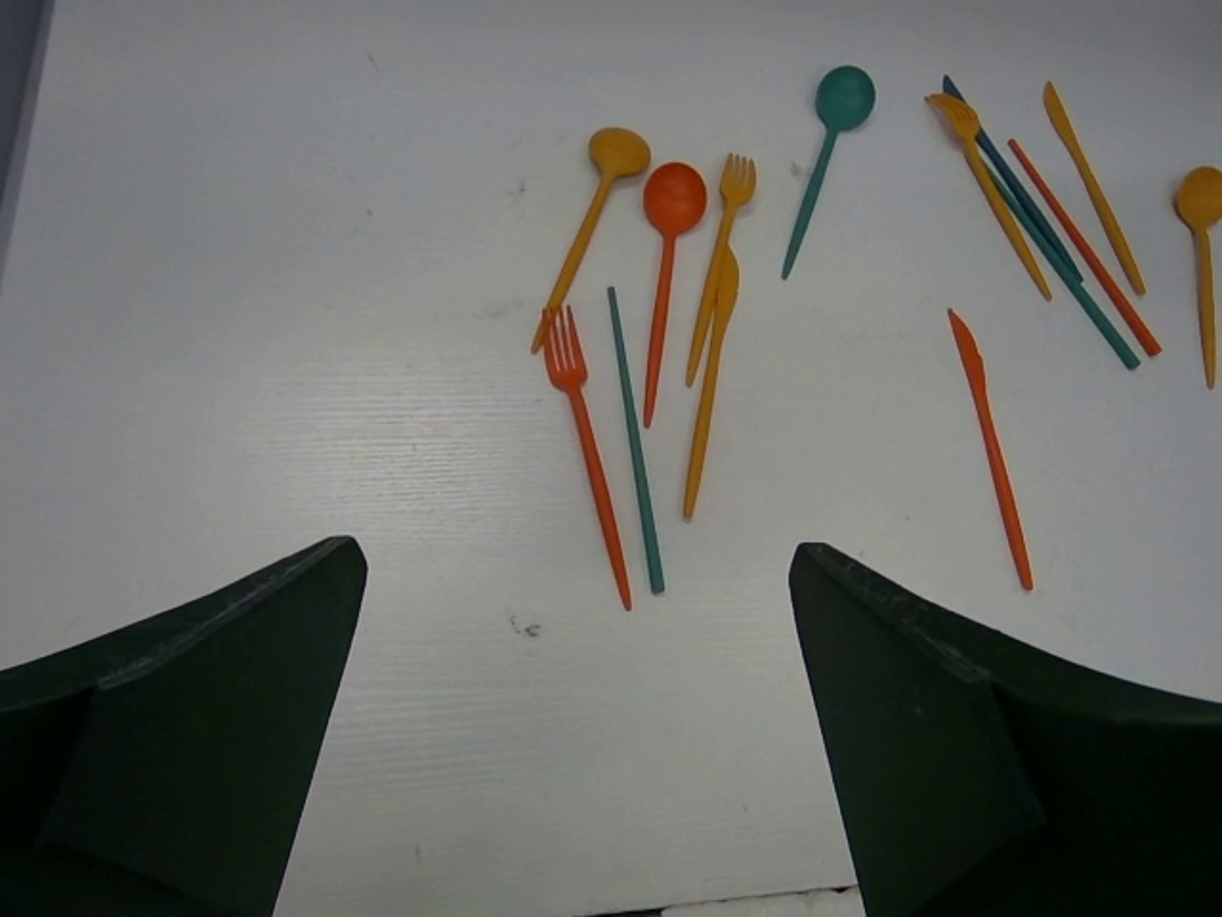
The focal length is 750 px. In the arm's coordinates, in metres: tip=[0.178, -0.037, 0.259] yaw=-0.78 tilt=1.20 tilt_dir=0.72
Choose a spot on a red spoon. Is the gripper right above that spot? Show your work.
Red spoon: pixel (676, 199)
Going straight down, the gripper lands at: (514, 650)
Gap right in the picture ~ 0.089 m
Gap up in the picture ~ 0.274 m
Picture right, in the arm's axes = (cos(yaw), sin(yaw)) = (cos(-0.78), sin(-0.78)) = (0.711, -0.703)
Picture up, in the arm's axes = (-sin(yaw), cos(yaw)) = (0.703, 0.711)
Move = gap right * picture right + gap up * picture up = 0.089 * (0.711, -0.703) + 0.274 * (0.703, 0.711) = (0.256, 0.132) m
New position = tip + move = (0.178, -0.037) + (0.256, 0.132) = (0.434, 0.095) m
Distance to move = sqrt(0.256**2 + 0.132**2) = 0.288 m
Lined up (within 0.02 m)? 0.288 >= 0.02, so no
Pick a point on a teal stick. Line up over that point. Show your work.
Teal stick: pixel (621, 354)
Going straight down, the gripper lands at: (514, 650)
Gap right in the picture ~ 0.057 m
Gap up in the picture ~ 0.172 m
Picture right, in the arm's axes = (cos(yaw), sin(yaw)) = (cos(-0.78), sin(-0.78)) = (0.711, -0.703)
Picture up, in the arm's axes = (-sin(yaw), cos(yaw)) = (0.703, 0.711)
Move = gap right * picture right + gap up * picture up = 0.057 * (0.711, -0.703) + 0.172 * (0.703, 0.711) = (0.161, 0.082) m
New position = tip + move = (0.178, -0.037) + (0.161, 0.082) = (0.339, 0.045) m
Distance to move = sqrt(0.161**2 + 0.082**2) = 0.181 m
Lined up to begin with (within 0.02 m)? 0.181 >= 0.02, so no
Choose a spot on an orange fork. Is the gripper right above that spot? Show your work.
Orange fork: pixel (562, 344)
Going straight down, the gripper lands at: (514, 650)
Gap right in the picture ~ 0.021 m
Gap up in the picture ~ 0.175 m
Picture right, in the arm's axes = (cos(yaw), sin(yaw)) = (cos(-0.78), sin(-0.78)) = (0.711, -0.703)
Picture up, in the arm's axes = (-sin(yaw), cos(yaw)) = (0.703, 0.711)
Move = gap right * picture right + gap up * picture up = 0.021 * (0.711, -0.703) + 0.175 * (0.703, 0.711) = (0.138, 0.110) m
New position = tip + move = (0.178, -0.037) + (0.138, 0.110) = (0.316, 0.073) m
Distance to move = sqrt(0.138**2 + 0.110**2) = 0.176 m
Lined up (within 0.02 m)? 0.176 >= 0.02, so no
